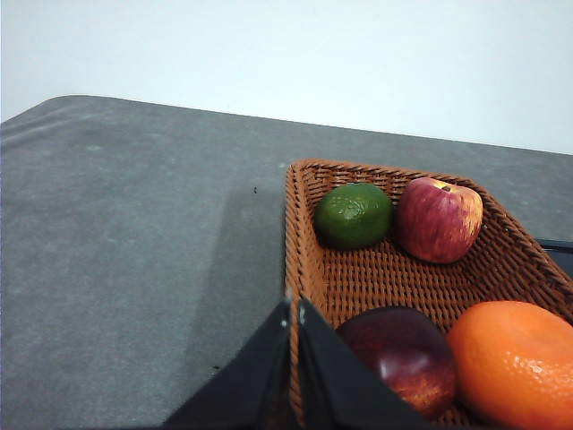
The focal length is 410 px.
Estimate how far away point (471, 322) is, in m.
0.238
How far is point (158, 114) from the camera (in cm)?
67.6
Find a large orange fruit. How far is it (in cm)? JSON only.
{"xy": [512, 347], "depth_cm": 21.4}
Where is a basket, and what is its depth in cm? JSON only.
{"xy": [506, 266], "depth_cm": 32.8}
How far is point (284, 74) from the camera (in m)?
0.688
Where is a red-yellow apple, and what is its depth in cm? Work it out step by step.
Location: (439, 214)
Endpoints: (397, 211), (478, 232)
Span in pixels = √((478 - 397)² + (232 - 211)²) = 84 px
True span ≈ 6.9 cm
Depth = focal length · true span / span in pixels = 410 · 6.9 / 84 = 33.7 cm
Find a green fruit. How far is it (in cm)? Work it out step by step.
Location: (353, 215)
Endpoints: (314, 216), (391, 216)
Span in pixels = 391 - 314 = 77 px
True span ≈ 6.9 cm
Depth = focal length · true span / span in pixels = 410 · 6.9 / 77 = 36.7 cm
